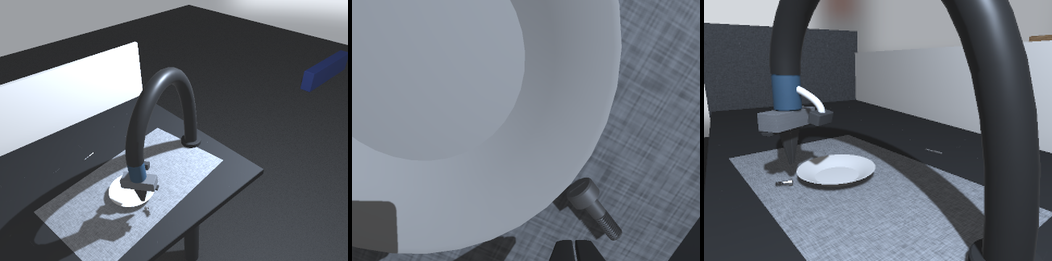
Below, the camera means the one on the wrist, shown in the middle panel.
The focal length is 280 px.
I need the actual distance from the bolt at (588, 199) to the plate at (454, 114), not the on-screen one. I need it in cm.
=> 7.5
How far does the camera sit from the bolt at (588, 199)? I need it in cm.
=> 13.1
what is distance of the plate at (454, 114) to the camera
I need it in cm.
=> 13.4
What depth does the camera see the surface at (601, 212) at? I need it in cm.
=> 13.7
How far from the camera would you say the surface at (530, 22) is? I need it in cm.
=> 12.0
